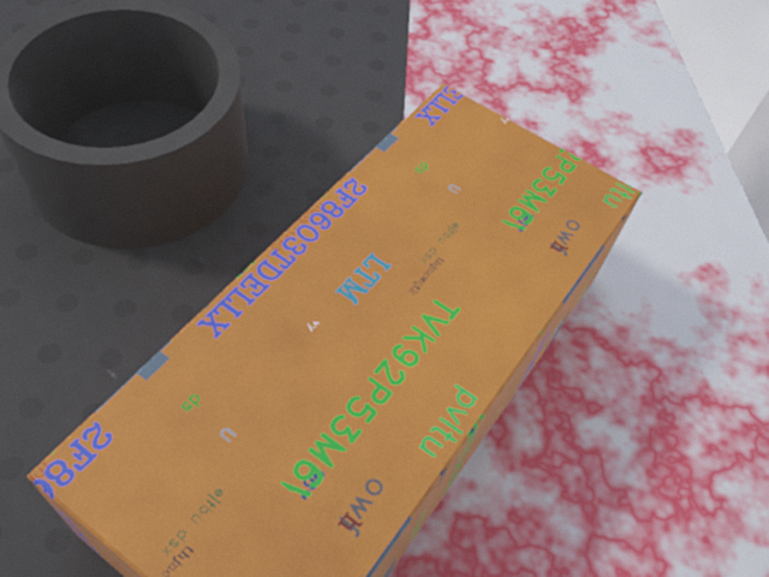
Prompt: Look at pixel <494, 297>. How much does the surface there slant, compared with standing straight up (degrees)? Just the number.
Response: 90

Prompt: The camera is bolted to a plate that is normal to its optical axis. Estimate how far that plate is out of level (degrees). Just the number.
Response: 34

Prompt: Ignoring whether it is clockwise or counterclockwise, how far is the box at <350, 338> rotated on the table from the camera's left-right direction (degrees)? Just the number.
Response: 54

